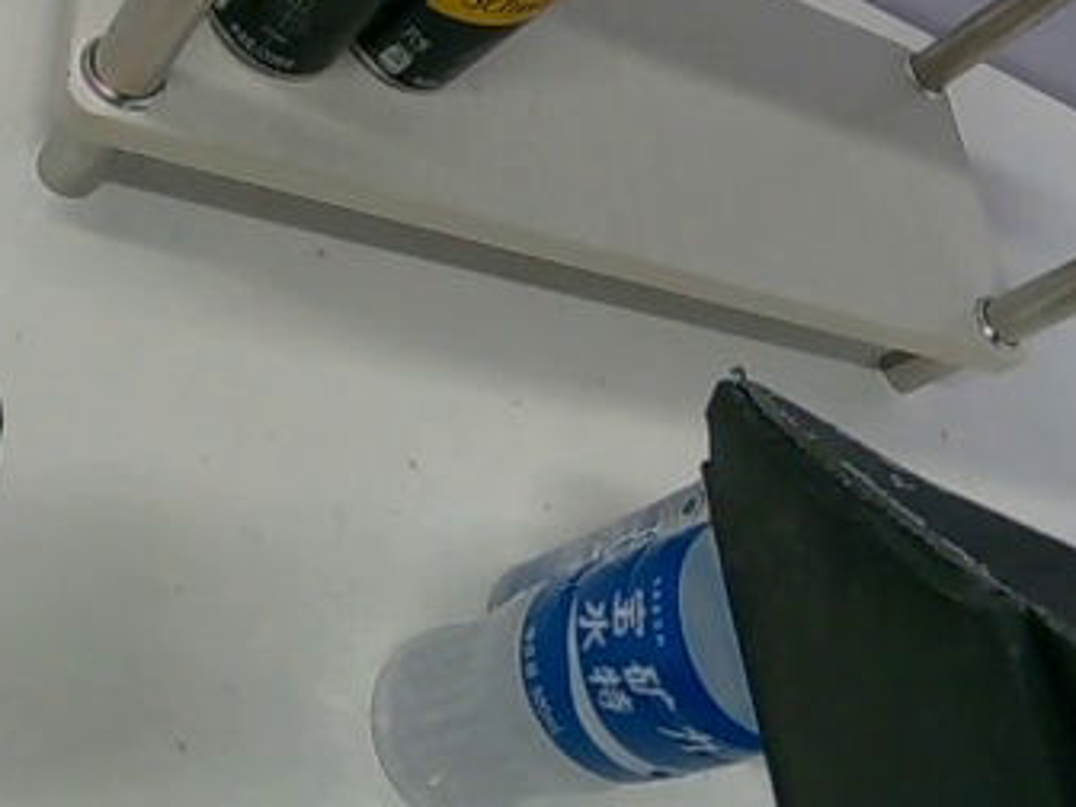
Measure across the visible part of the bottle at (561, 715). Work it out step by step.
Actual size ~ 5.8 cm
Endpoints: (532, 589), (579, 788)
Apparent size = sqrt((579 - 532)**2 + (788 - 589)**2) = 204 px
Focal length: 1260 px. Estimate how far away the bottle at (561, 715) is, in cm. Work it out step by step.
Distance = focal length * actual size / apparent size = 1260 * 5.8 / 204 = 35.8 cm
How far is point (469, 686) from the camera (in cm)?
40.3
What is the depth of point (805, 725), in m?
0.114
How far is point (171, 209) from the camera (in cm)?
49.2
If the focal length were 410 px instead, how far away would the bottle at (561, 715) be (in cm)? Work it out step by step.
Distance = focal length * actual size / apparent size = 410 * 5.8 / 204 = 11.7 cm
